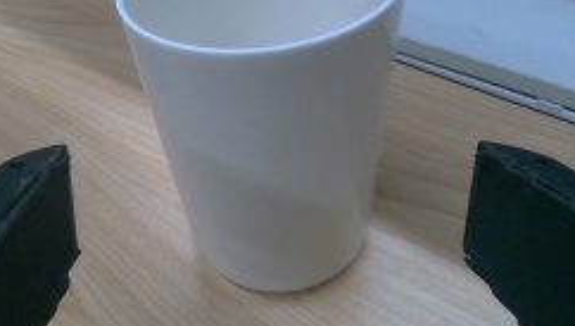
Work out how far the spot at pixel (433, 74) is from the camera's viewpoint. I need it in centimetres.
25.8cm
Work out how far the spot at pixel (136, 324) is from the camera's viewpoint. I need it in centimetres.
17.3cm
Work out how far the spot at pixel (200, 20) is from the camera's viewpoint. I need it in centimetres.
16.7cm
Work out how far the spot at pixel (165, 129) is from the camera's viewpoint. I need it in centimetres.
14.2cm
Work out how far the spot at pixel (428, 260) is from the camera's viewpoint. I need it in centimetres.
18.9cm
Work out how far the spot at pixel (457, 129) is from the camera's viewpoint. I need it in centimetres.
23.2cm
